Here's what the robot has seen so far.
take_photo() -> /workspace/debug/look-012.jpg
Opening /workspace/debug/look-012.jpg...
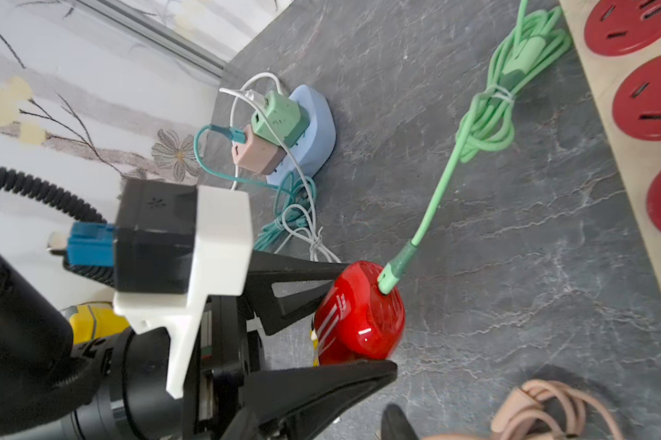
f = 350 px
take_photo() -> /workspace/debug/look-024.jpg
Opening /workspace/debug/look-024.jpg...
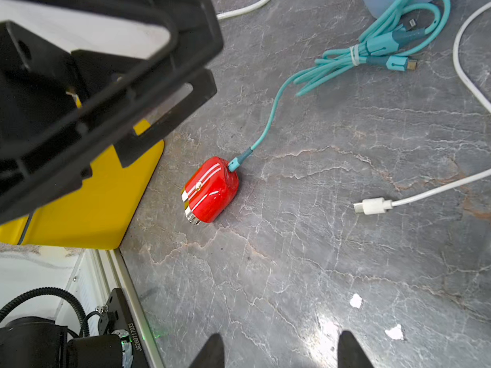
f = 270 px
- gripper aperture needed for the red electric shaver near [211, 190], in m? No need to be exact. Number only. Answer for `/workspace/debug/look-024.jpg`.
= 0.07
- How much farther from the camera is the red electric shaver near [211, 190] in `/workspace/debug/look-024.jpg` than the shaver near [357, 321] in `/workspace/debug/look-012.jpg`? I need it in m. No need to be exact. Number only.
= 0.11
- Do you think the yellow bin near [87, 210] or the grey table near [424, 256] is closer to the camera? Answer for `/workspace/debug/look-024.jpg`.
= grey table
